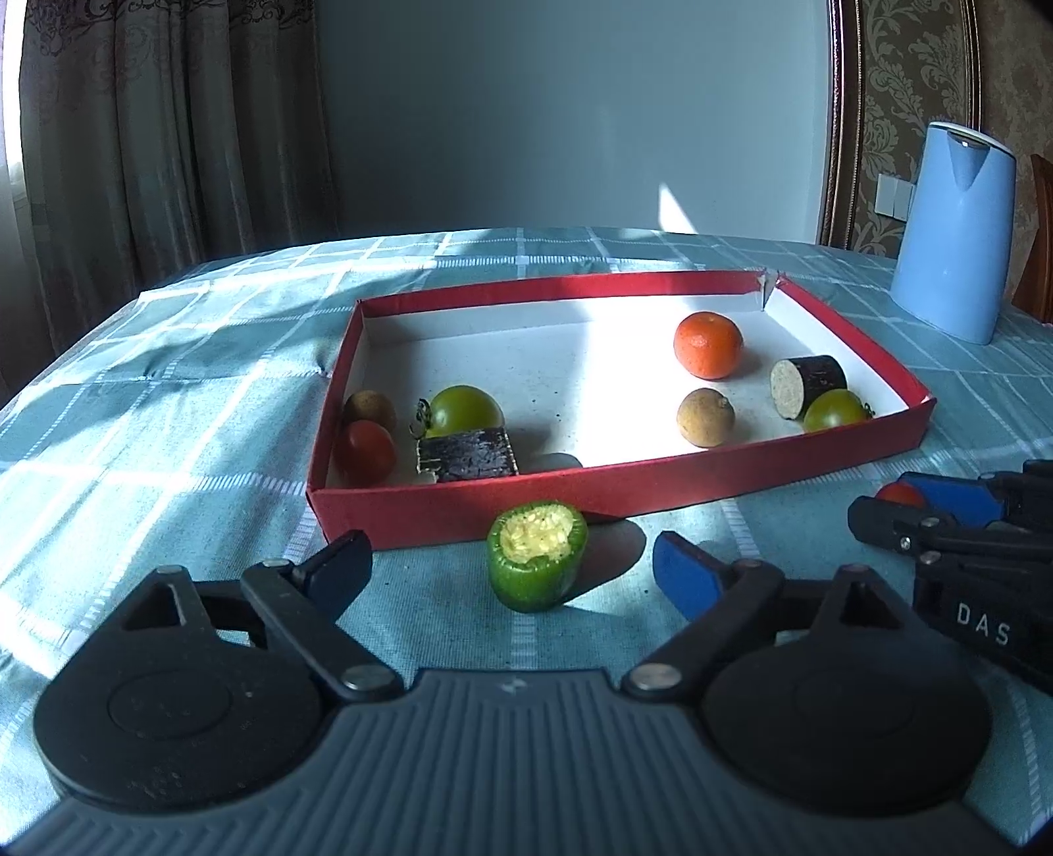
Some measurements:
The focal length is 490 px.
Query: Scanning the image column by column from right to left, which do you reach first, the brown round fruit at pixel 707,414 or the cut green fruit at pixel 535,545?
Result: the brown round fruit
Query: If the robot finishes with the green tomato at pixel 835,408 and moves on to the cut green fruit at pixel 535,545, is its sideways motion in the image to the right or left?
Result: left
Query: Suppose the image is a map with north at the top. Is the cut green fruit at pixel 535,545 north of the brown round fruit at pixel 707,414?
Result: no
